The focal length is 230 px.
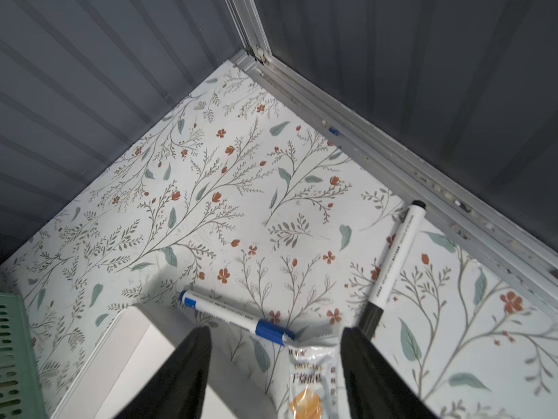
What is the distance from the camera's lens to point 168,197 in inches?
14.72

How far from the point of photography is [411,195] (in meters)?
0.26

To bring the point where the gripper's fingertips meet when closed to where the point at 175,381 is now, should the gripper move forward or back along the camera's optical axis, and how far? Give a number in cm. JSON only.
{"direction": "back", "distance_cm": 3.0}

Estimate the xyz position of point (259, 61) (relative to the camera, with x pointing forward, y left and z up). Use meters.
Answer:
(0.447, 0.038, 0.266)

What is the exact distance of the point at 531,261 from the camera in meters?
0.22

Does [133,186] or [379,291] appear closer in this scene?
[379,291]

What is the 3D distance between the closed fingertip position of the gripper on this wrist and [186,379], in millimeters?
37

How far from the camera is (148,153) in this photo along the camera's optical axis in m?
0.43

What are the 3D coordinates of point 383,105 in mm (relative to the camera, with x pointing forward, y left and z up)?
(271, -121, 112)

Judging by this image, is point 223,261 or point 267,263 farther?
point 223,261

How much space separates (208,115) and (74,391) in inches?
15.04

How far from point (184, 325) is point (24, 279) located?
0.37 m

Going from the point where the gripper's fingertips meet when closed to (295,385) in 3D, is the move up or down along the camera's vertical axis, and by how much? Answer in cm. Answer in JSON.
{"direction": "down", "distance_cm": 10.9}

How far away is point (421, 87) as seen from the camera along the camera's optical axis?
21.3 cm

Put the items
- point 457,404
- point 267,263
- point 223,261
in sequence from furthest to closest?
point 223,261, point 267,263, point 457,404

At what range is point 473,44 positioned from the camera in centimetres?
15.7

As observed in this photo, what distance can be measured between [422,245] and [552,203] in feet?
0.32

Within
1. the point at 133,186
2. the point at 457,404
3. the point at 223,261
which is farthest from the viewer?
the point at 133,186

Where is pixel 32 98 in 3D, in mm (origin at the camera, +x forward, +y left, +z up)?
(357, 381, 160)

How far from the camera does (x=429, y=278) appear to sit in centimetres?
22.6

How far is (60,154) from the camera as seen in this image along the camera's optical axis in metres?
0.42

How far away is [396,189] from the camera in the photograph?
0.27 metres

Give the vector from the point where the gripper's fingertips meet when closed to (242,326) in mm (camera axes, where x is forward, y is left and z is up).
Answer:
(155, 39, -66)

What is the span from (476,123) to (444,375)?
197 mm

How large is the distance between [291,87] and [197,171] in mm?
202

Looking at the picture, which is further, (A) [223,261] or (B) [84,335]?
(B) [84,335]

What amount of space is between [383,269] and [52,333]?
46.6 cm
